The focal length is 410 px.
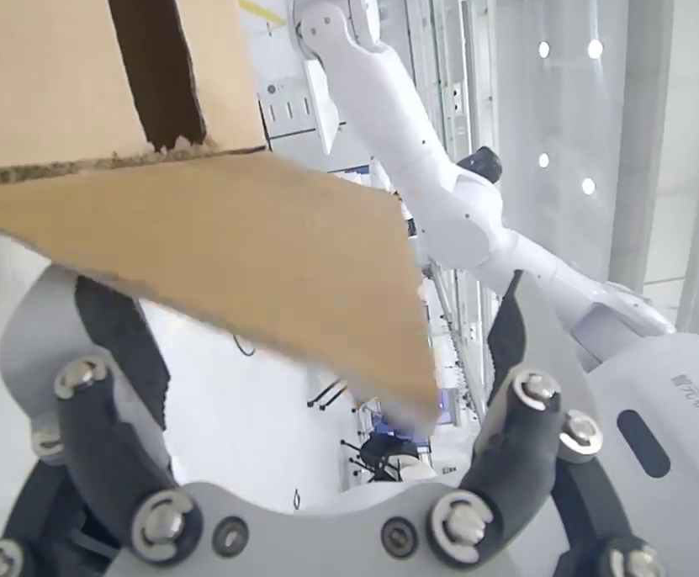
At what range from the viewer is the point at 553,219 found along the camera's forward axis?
1060.5cm

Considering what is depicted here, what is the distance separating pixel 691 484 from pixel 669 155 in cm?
820.2

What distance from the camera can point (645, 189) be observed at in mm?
7434

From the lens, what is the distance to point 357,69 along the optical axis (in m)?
0.421

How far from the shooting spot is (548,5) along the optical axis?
7505 millimetres

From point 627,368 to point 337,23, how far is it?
0.472 m

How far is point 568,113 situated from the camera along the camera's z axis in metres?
8.177

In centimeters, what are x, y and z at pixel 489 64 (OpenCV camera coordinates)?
(300.1, -480.0, 839.7)

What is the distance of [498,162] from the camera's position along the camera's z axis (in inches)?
80.69

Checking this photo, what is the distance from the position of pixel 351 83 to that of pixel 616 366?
42.8cm

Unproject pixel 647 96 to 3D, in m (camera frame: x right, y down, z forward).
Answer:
(5.005, -3.213, 6.633)

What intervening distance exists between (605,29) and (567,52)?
0.924 metres

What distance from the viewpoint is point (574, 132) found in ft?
27.477

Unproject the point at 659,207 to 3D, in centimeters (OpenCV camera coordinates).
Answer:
(537.5, -140.5, 710.3)

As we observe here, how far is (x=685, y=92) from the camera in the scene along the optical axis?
5.911 meters

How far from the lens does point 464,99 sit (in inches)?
355.53
